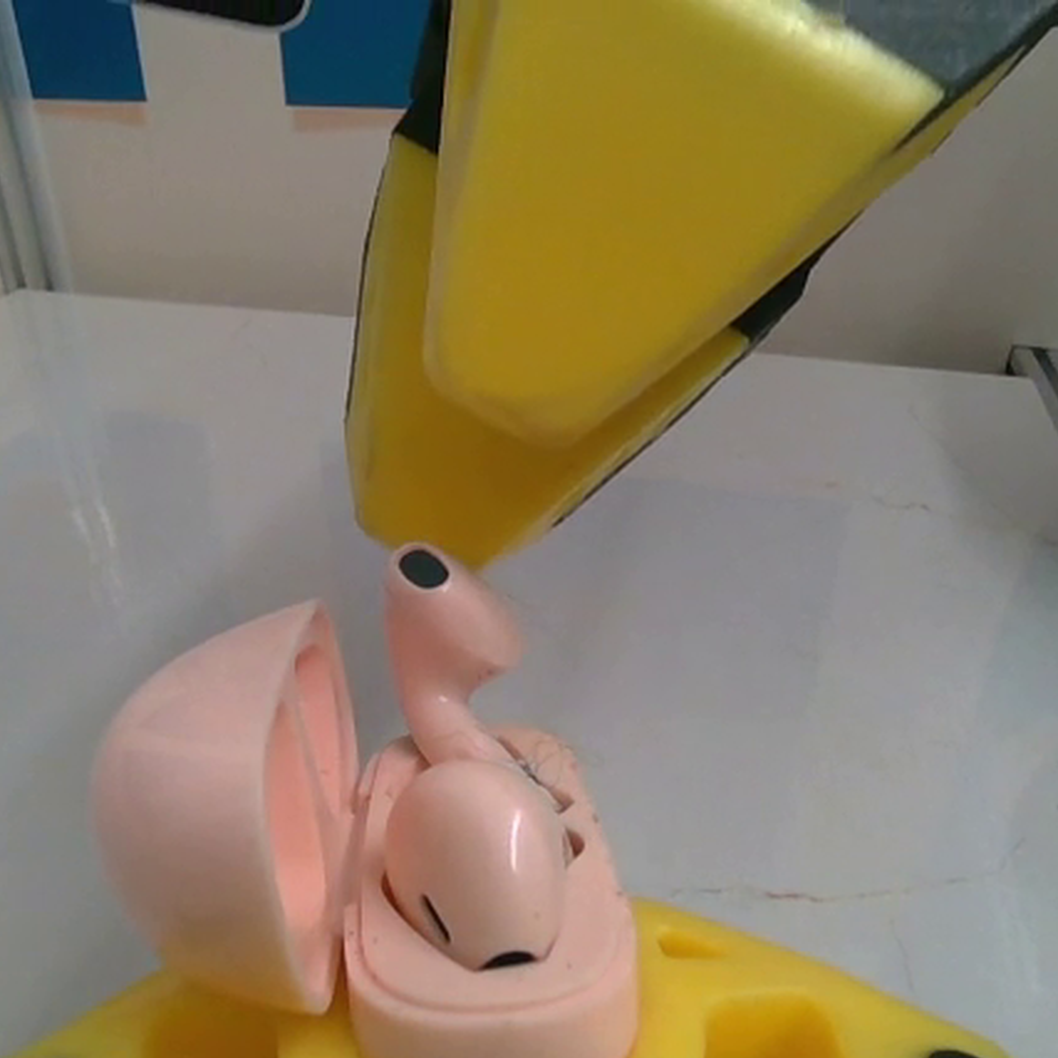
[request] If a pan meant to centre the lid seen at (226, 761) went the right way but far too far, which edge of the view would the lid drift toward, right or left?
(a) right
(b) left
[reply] (a)
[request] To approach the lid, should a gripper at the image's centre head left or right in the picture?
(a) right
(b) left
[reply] (b)
